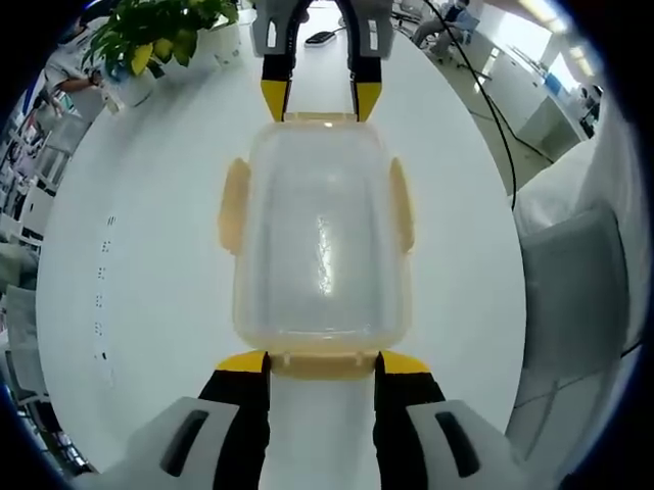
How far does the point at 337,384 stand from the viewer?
168mm

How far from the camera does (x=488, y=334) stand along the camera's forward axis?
6.91 inches

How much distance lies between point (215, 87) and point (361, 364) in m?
0.485

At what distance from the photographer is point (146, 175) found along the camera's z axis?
234mm

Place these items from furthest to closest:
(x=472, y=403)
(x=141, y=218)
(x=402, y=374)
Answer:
(x=141, y=218), (x=472, y=403), (x=402, y=374)

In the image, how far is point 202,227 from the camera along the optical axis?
0.208 metres

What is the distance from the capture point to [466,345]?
0.571 feet

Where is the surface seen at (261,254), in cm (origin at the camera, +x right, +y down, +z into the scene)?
(-5.2, 0.2, 17.0)

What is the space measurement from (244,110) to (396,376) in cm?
35.6

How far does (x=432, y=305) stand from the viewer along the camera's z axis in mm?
186

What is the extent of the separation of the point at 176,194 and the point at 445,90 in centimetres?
49.7

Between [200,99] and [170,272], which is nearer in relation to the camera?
[170,272]

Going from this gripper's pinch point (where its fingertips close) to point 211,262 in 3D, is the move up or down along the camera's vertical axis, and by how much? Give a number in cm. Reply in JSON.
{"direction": "up", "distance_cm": 4.0}

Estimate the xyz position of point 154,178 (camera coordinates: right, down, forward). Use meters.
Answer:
(-0.250, -0.109, 0.231)

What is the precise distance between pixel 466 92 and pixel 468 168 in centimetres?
250.0

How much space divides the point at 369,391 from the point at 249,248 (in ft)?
0.545

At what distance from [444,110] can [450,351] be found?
35.7 centimetres

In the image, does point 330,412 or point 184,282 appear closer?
point 330,412

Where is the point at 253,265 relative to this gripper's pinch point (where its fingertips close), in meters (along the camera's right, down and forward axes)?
(-0.055, -0.039, 0.045)

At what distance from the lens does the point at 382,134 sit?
0.792ft

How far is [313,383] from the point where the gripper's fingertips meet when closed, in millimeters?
80

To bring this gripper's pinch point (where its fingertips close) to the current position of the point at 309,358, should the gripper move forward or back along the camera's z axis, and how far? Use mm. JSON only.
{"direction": "back", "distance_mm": 23}

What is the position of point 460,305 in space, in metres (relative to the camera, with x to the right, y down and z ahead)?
(0.139, 0.055, 0.185)

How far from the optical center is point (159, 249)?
0.661 feet

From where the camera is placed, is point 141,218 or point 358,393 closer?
point 358,393

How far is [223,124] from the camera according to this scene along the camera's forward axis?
25.2cm

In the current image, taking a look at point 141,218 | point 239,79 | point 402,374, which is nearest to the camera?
point 402,374
